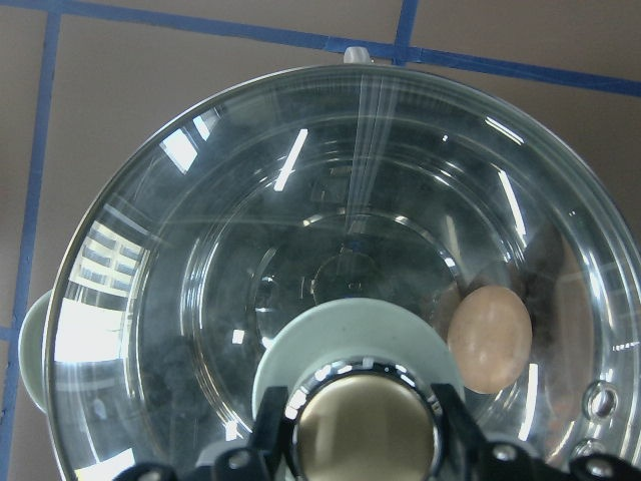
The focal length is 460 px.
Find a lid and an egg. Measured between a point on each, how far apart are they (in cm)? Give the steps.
Lid: at (310, 187), depth ≈ 25.4 cm
Egg: at (491, 326), depth ≈ 24.6 cm
Gap across the image ≈ 12.1 cm
Depth gap = 25.4 - 24.6 = 0.8 cm
Distance = √(gap across the image² + depth gap²) = √(12.1² + 0.8²) = 12.1 cm
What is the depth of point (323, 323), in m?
0.150
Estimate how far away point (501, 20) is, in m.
0.306
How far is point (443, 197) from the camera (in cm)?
25.2
